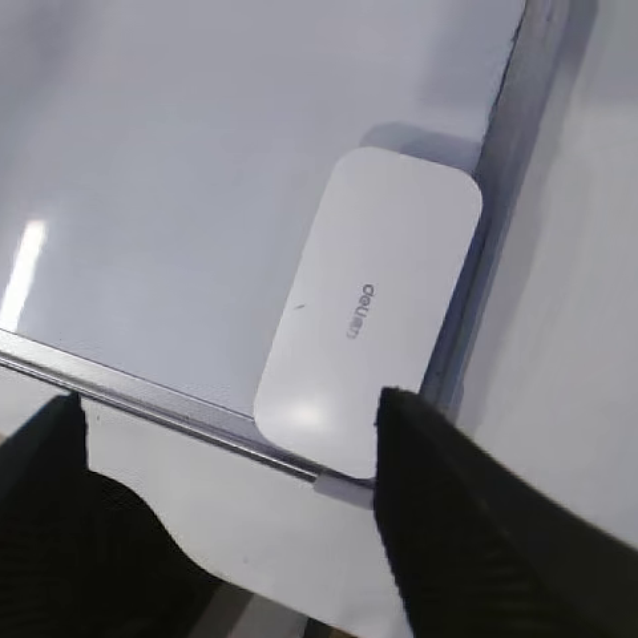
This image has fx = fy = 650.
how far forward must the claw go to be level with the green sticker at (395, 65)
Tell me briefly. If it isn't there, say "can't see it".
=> can't see it
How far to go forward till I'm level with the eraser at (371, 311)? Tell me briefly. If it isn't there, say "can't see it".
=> To be level with the eraser at (371, 311), the gripper must still advance 12.7 centimeters.
